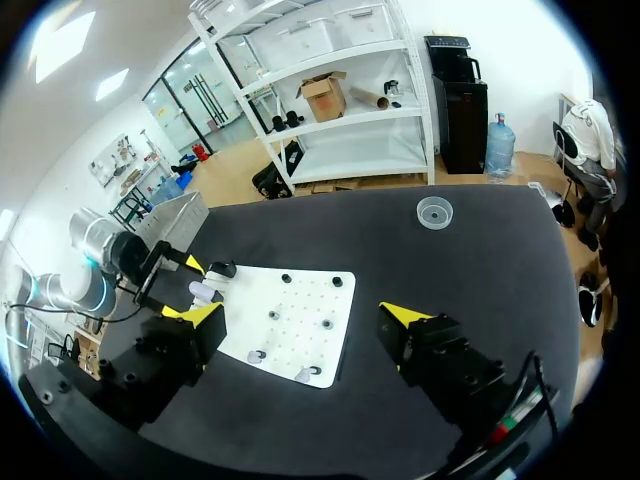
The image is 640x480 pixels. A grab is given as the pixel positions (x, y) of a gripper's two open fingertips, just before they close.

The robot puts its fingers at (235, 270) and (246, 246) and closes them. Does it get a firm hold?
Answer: No

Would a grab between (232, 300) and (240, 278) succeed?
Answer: No

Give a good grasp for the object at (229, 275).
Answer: [[217, 283], [228, 260]]

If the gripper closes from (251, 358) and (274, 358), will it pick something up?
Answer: Yes

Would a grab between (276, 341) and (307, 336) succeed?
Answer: No

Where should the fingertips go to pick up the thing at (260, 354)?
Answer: [[247, 362], [277, 353]]

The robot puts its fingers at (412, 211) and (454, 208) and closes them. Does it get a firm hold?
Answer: Yes

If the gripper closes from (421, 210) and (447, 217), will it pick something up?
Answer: No

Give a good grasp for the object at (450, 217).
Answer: [[410, 210], [458, 217]]

